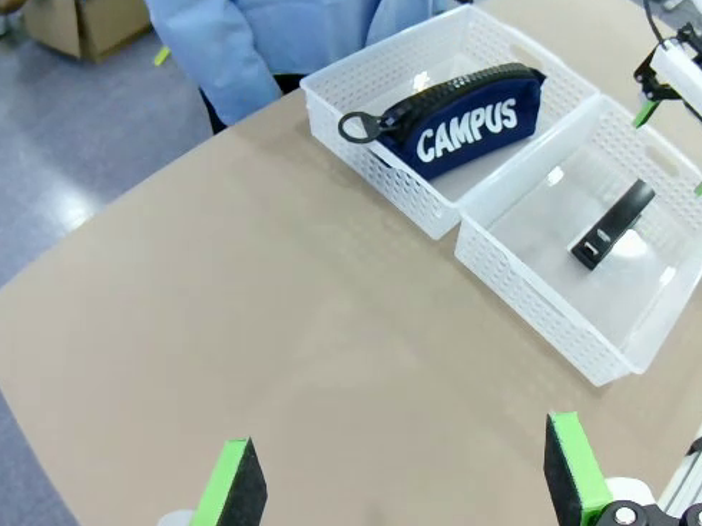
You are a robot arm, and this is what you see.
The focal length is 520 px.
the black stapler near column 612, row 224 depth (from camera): 49.8 cm
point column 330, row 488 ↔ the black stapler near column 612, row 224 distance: 38.2 cm
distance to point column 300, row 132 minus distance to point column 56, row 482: 21.0 cm
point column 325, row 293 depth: 47.8 cm
